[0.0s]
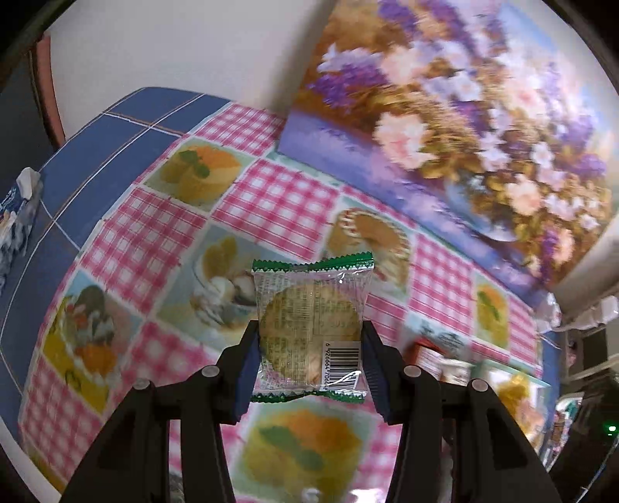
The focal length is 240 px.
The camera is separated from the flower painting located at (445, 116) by 21.4 cm.
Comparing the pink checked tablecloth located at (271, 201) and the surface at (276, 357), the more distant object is the pink checked tablecloth located at (271, 201).
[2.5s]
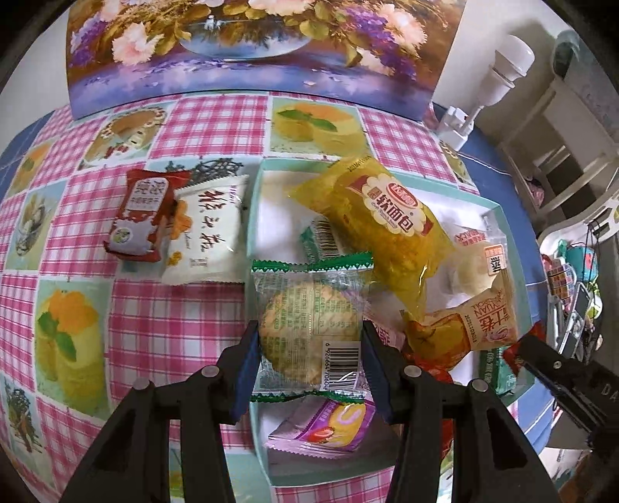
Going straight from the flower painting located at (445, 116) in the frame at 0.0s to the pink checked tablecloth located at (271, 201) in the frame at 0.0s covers 24.6 cm.
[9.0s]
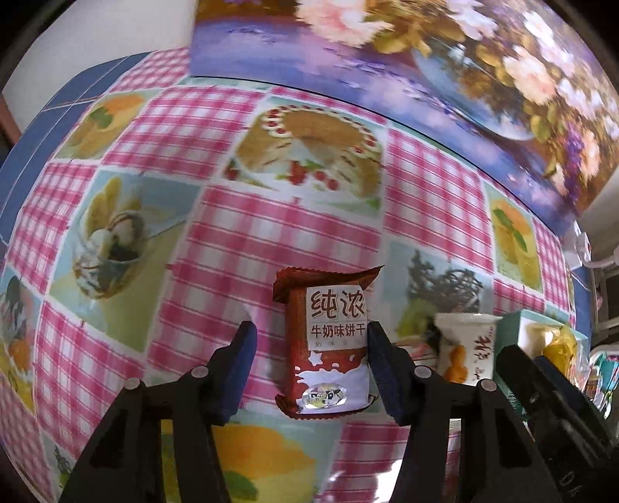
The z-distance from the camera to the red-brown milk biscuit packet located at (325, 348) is 10.6 cm.
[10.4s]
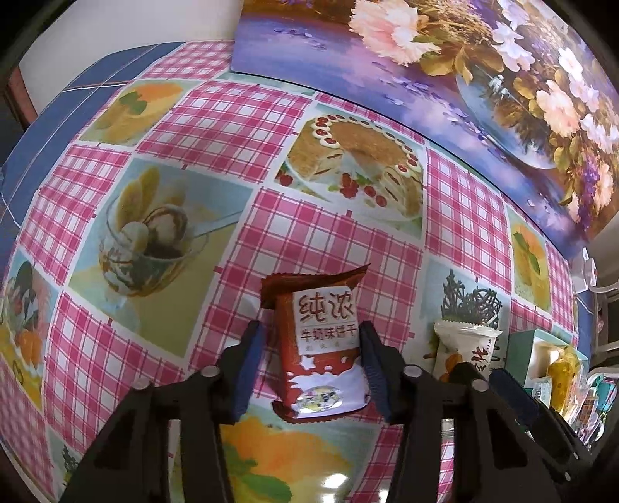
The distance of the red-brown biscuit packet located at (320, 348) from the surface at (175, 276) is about 9.3 cm.
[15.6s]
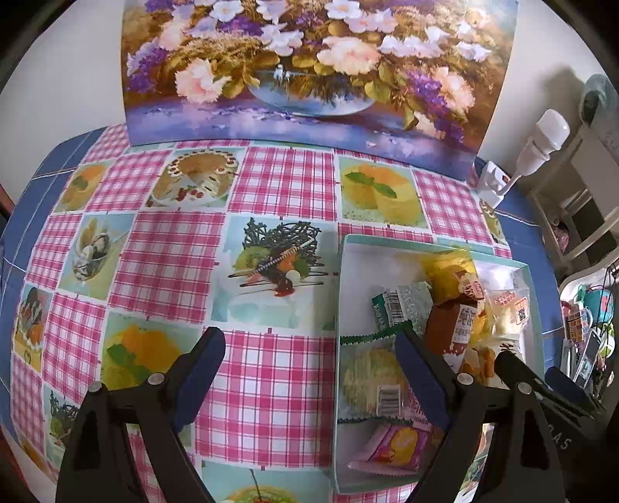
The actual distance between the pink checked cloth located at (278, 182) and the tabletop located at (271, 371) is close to 21.2 cm.
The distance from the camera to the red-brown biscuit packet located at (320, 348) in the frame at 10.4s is 10.7 cm.
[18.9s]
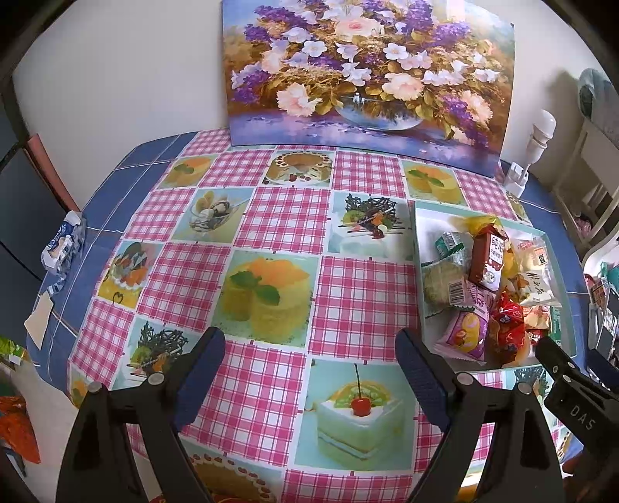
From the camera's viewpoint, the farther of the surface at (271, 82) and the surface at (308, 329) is the surface at (271, 82).
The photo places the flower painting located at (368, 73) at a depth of 31.8 cm.
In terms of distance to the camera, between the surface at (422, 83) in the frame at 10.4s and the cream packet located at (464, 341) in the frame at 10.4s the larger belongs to the surface at (422, 83) in the frame at 10.4s.
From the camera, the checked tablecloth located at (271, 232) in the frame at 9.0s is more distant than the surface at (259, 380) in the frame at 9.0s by 2.6 cm.
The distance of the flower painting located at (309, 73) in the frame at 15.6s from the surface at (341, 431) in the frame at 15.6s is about 39.4 cm.
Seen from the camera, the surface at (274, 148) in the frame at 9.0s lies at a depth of 16.5 cm.
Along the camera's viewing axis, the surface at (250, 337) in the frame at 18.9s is 25.0 cm out.
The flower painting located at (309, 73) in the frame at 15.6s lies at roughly 23.4 cm from the camera.
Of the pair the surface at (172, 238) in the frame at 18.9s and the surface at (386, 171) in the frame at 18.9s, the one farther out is the surface at (386, 171) in the frame at 18.9s.
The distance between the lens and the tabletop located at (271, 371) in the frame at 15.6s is 18.6 cm.
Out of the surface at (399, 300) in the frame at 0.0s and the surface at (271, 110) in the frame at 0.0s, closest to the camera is the surface at (399, 300) in the frame at 0.0s.
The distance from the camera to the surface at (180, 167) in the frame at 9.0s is 14.7 cm.
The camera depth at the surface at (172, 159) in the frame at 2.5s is 19.1 cm.
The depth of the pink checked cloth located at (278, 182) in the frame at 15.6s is 27.6 cm.
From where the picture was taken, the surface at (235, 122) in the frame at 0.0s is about 33.2 cm away.
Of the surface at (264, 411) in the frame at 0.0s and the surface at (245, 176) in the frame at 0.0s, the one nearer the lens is the surface at (264, 411) in the frame at 0.0s.
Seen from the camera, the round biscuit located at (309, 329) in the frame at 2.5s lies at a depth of 10.7 cm.
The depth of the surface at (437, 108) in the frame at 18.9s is 33.0 cm.
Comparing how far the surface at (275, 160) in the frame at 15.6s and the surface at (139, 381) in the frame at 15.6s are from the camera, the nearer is the surface at (139, 381) in the frame at 15.6s.
